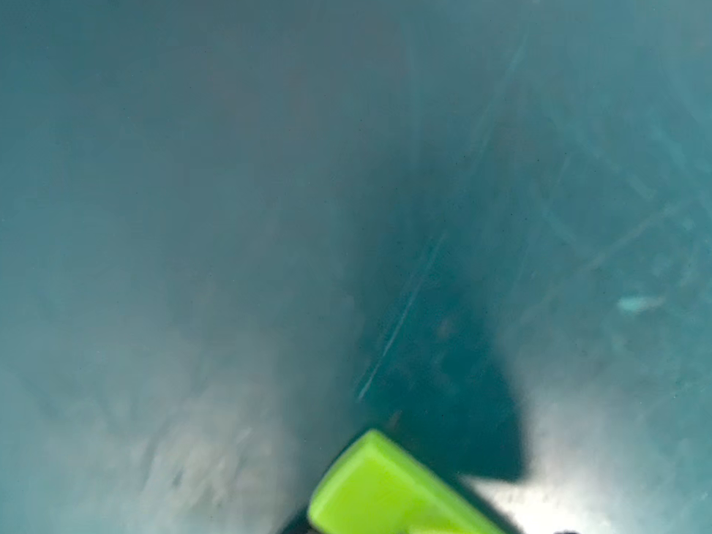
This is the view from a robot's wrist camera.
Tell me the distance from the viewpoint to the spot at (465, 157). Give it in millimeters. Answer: 91 millimeters
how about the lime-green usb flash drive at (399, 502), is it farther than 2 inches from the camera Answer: yes
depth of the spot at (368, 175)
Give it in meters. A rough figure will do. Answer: 0.09 meters
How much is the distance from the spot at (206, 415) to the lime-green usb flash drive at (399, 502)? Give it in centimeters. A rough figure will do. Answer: 4 centimeters
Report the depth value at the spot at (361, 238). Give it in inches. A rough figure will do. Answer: 4 inches
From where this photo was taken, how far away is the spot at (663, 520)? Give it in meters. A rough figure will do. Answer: 0.10 meters
